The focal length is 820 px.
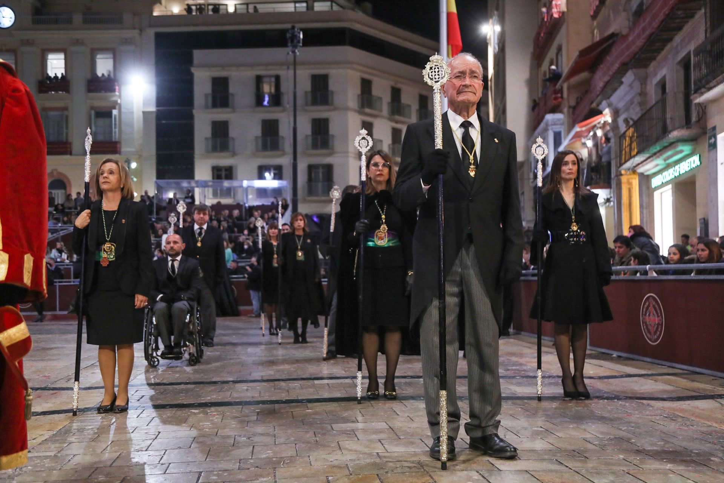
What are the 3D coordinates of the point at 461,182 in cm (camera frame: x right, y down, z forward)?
(57, -33, 468)

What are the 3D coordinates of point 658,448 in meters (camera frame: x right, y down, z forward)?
(1.73, 1.21, 4.77)

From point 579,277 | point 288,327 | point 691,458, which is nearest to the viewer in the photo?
point 691,458

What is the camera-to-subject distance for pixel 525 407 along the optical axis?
6316mm

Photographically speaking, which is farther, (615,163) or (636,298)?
(615,163)

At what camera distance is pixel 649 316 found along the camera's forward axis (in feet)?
32.4

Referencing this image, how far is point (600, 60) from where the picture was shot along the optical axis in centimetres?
2672

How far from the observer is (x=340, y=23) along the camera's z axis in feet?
165

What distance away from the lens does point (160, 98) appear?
50.4 metres

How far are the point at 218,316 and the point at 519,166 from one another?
118 feet

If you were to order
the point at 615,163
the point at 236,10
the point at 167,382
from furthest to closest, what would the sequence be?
1. the point at 236,10
2. the point at 615,163
3. the point at 167,382

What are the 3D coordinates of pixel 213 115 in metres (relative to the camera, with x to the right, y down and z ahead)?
(-9.23, -7.85, 50.97)

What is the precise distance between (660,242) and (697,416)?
17.9m

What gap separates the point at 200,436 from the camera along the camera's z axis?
17.6 feet

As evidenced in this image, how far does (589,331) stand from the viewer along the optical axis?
11844 mm

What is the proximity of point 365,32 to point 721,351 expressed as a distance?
45638mm

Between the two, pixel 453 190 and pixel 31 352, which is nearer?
pixel 453 190

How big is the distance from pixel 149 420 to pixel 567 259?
3.71 m

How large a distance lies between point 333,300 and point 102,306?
4007 mm

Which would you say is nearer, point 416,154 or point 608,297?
point 416,154

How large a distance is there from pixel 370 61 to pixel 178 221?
23.2 m

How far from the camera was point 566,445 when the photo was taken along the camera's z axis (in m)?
4.84

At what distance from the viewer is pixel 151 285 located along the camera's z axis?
695cm
